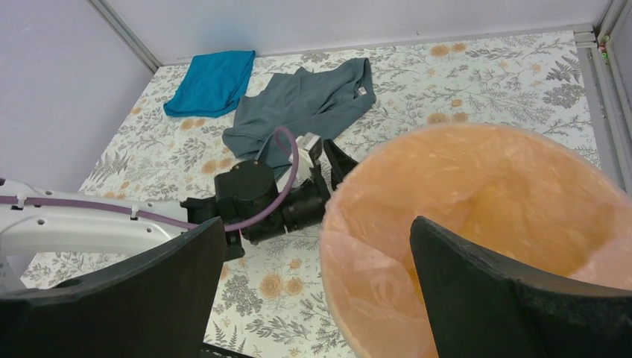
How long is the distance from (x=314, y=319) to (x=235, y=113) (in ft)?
1.74

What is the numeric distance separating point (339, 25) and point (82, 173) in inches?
30.85

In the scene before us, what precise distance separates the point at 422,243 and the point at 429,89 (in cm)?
60.6

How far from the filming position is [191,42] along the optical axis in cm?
93.6

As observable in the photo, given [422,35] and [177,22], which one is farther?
[177,22]

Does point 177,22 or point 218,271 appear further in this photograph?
point 177,22

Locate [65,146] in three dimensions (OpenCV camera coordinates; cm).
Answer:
(-65.6, -9.4, 82.3)

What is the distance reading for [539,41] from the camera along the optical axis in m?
0.65

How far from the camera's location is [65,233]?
309 mm

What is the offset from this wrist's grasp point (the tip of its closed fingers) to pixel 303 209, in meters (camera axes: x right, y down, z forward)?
(-0.019, 0.017, 0.267)

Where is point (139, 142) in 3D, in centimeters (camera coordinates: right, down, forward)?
(-47.7, -10.8, 85.2)

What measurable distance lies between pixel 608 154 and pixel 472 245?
566 mm

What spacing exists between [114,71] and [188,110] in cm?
30.9

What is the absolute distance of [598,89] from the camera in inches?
21.98

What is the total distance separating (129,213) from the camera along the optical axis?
35.2cm

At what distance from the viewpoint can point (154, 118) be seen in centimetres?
88.8

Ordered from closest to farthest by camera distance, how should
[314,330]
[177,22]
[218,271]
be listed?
[218,271], [314,330], [177,22]

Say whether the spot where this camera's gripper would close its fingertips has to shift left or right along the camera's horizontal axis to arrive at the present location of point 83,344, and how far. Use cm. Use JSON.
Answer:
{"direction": "left", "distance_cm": 4.5}

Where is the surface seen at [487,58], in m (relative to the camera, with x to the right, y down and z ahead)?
(0.350, -0.258, 0.663)

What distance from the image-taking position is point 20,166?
0.74 metres

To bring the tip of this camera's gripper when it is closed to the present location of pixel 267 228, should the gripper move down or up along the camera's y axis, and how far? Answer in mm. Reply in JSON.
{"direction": "down", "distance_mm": 40}

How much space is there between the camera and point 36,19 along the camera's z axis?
75.1 centimetres

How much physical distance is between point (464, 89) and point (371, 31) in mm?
281

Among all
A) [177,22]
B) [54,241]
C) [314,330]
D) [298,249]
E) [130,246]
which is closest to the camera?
[54,241]

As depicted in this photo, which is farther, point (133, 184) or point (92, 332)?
point (133, 184)

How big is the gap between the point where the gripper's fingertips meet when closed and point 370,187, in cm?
14.3

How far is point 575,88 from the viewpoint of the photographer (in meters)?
0.57
